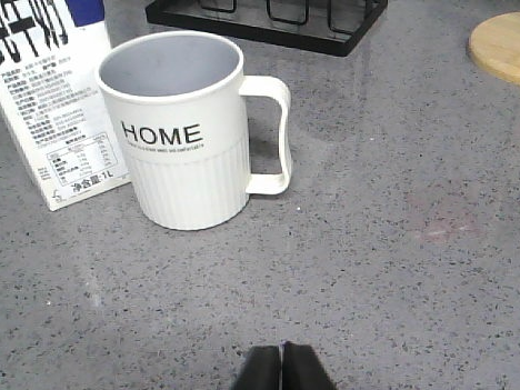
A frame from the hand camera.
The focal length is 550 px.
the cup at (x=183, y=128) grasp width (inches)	4
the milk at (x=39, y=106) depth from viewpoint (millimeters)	331
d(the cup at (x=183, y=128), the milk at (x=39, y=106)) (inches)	4
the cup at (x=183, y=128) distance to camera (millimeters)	296
